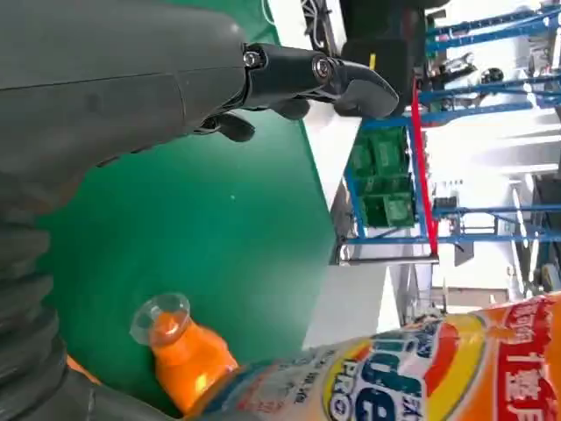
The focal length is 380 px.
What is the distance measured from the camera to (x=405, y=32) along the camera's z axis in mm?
1478

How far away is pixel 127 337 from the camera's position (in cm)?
39.2

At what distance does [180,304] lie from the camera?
16.04 inches

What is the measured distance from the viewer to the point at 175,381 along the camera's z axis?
0.393m
